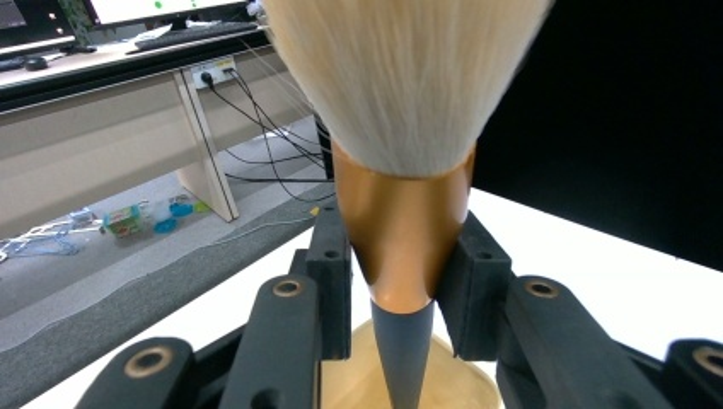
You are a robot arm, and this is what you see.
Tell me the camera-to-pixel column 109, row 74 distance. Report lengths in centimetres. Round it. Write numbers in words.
Seventy-seven centimetres
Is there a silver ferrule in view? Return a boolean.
False
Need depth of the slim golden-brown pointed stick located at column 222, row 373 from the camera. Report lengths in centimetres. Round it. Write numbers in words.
Slim golden-brown pointed stick not found
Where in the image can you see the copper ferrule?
column 401, row 225
